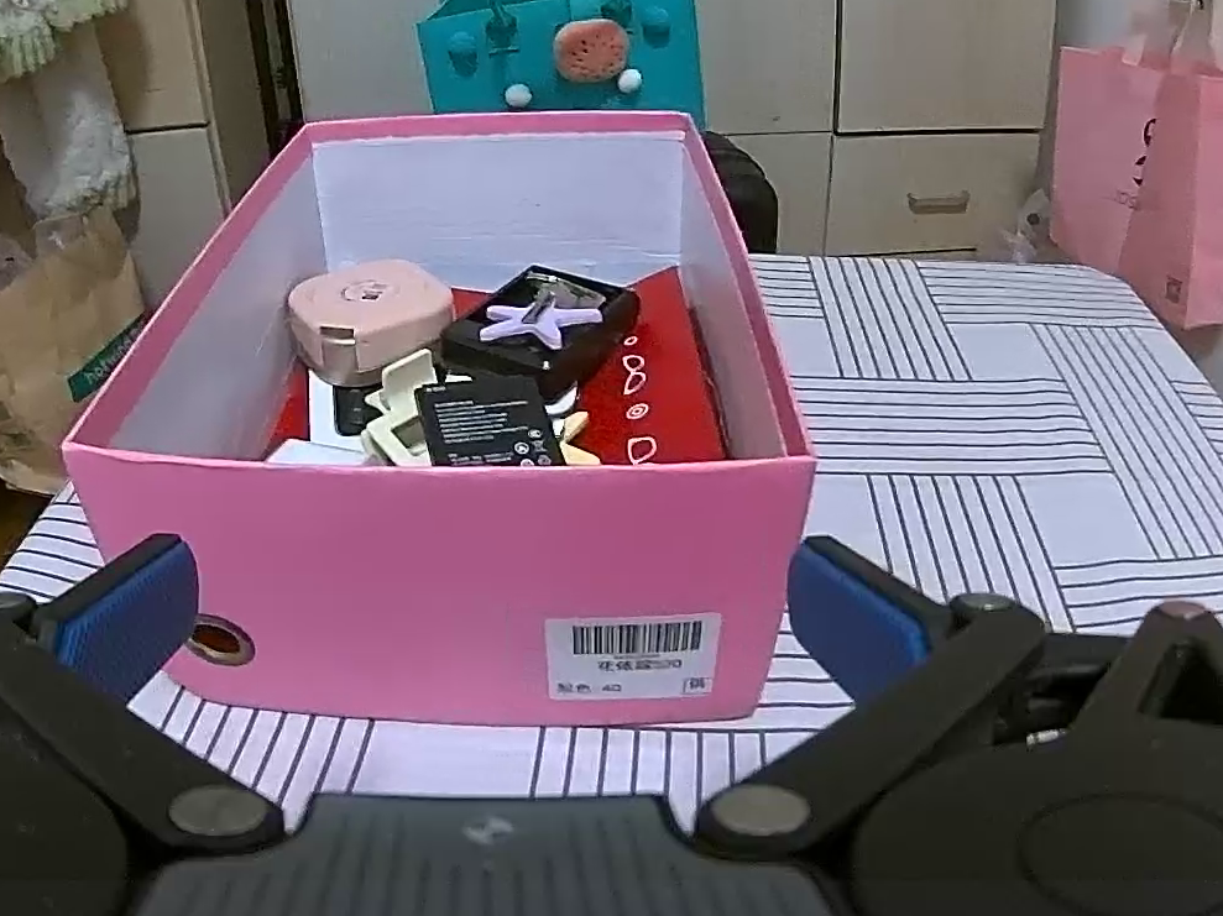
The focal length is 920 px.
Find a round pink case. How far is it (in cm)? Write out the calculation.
Pixel: (367, 313)
Endpoints: (296, 348), (449, 290)
Size in the image = sqrt((449 - 296)^2 + (348 - 290)^2) = 164 px
Real size ≈ 7.6 cm
Depth = focal length * real size / size in the image = 920 * 7.6 / 164 = 42.6 cm
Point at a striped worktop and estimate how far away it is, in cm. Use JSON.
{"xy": [1026, 430], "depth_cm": 38.1}
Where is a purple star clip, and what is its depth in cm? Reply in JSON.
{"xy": [544, 313], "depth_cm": 40.4}
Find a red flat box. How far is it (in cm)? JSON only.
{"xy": [652, 386], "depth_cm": 38.9}
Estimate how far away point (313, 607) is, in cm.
25.3
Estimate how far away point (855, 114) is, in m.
1.15
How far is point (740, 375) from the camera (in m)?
0.32
